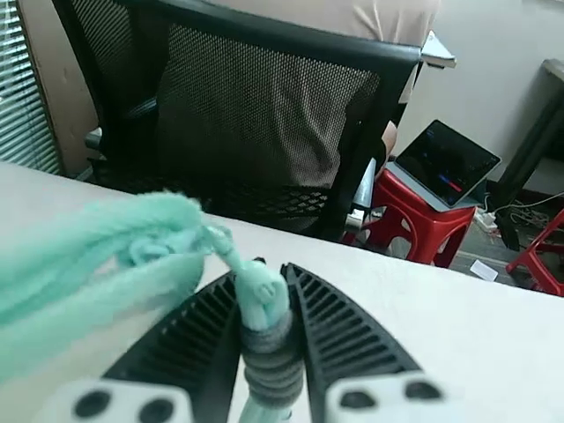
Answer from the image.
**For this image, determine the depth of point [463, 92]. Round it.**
Approx. 1.88 metres

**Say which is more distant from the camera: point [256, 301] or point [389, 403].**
Point [256, 301]

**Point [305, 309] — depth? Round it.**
Approx. 0.11 metres

